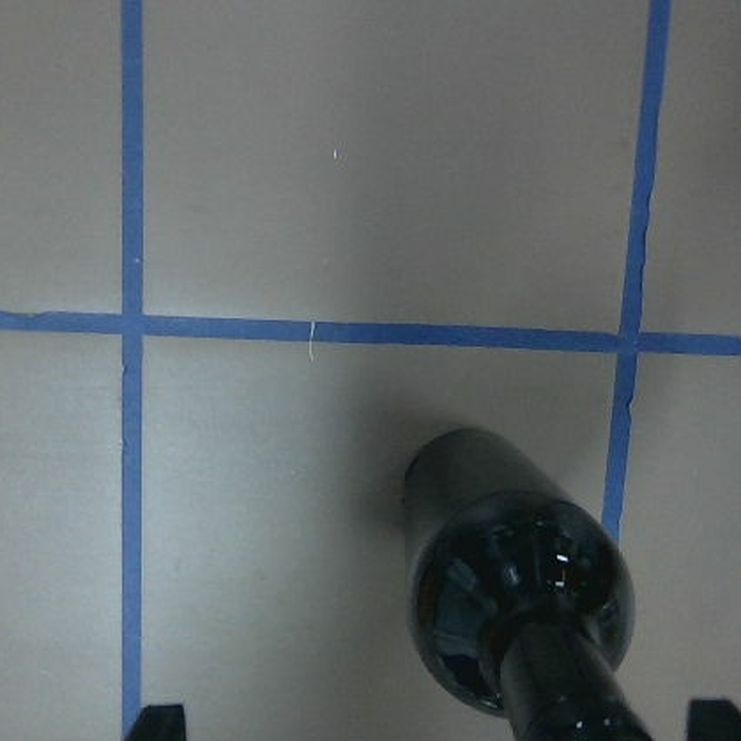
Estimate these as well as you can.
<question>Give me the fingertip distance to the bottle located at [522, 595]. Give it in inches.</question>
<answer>approximately 3.1 in</answer>
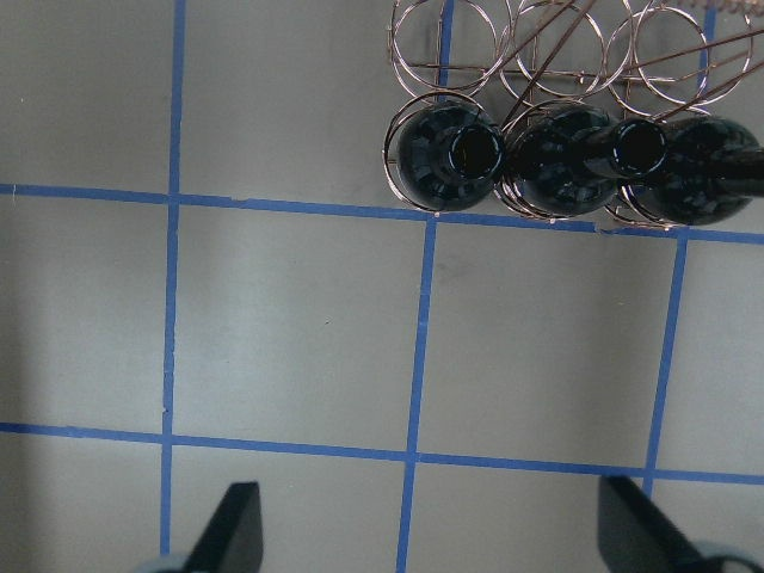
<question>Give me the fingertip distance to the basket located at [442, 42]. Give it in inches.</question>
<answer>approximately 17.2 in</answer>
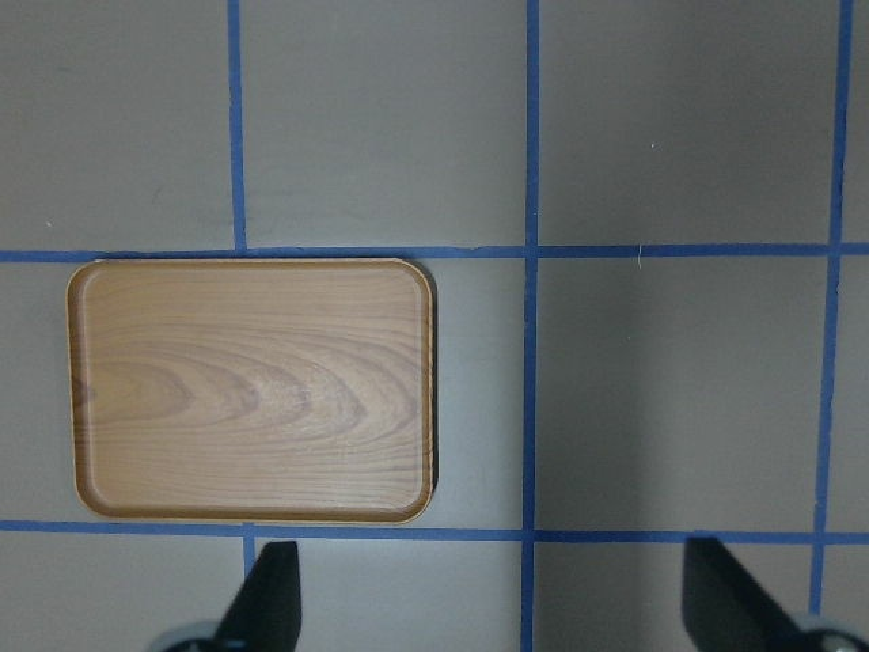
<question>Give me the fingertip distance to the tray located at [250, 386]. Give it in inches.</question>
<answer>approximately 16.2 in</answer>
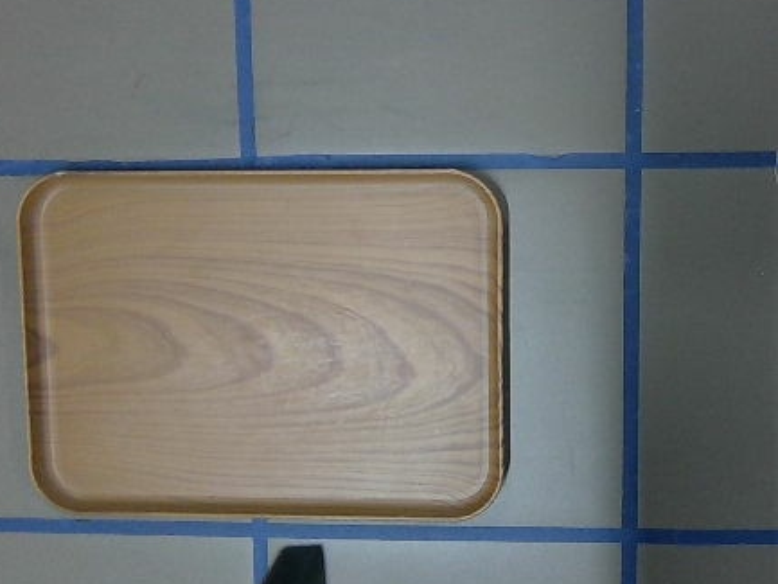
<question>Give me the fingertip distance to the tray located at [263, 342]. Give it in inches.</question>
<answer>approximately 16.2 in</answer>
